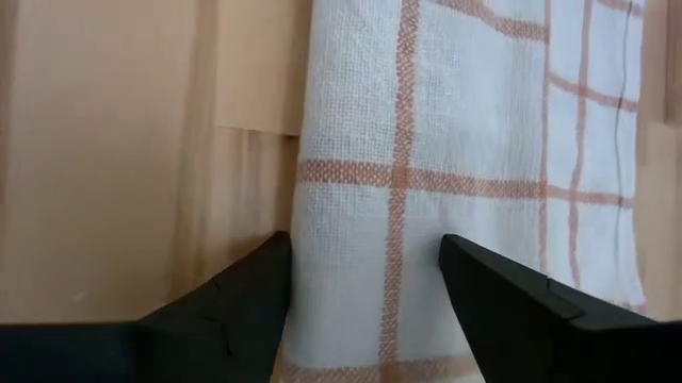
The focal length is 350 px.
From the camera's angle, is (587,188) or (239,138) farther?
(587,188)

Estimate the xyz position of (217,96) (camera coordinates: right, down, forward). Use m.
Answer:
(-0.031, -0.025, 0.089)

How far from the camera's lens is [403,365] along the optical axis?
0.346ft

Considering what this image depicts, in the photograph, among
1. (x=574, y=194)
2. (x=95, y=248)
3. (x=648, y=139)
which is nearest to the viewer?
(x=95, y=248)

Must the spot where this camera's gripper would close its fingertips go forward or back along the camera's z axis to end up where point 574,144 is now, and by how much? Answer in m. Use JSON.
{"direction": "forward", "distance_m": 0.035}

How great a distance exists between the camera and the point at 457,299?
0.093m

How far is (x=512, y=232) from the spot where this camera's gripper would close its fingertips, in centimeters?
5.5

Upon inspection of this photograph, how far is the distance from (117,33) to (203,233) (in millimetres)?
51

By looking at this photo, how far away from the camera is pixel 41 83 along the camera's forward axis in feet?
0.239

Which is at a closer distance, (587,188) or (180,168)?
(180,168)

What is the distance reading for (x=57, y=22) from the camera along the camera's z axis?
74mm

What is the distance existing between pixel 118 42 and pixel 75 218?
0.042 m

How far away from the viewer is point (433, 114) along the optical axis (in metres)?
0.107

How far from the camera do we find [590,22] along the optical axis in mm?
149

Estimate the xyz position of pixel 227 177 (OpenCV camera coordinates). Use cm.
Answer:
(-2.9, -0.4, 9.1)

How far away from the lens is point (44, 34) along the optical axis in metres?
0.073

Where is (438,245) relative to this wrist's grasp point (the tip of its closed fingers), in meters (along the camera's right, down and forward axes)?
(0.021, -0.002, 0.001)

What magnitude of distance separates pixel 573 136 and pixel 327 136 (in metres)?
0.114

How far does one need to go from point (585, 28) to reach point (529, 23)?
3.8 cm

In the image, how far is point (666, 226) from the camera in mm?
200

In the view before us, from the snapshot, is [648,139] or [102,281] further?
[648,139]

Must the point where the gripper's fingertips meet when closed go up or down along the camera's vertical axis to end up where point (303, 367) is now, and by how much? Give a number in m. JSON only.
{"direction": "down", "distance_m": 0.030}

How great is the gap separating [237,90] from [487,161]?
0.084m

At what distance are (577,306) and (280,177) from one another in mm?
75

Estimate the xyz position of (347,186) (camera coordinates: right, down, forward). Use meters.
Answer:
(0.002, -0.002, 0.096)

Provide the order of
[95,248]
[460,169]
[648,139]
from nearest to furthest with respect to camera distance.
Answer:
[95,248] → [460,169] → [648,139]

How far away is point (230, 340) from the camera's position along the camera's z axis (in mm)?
58
